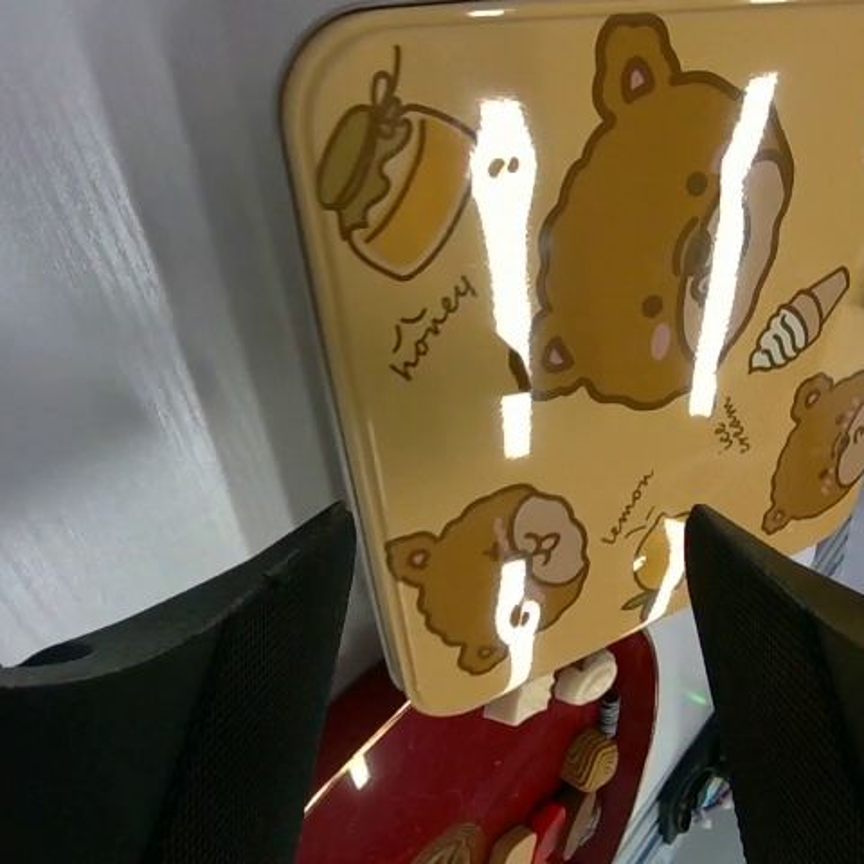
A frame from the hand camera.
### The lid at (x=611, y=234): nearer than 20 cm to the end effector's fingertips?
[a] Yes
[b] No
a

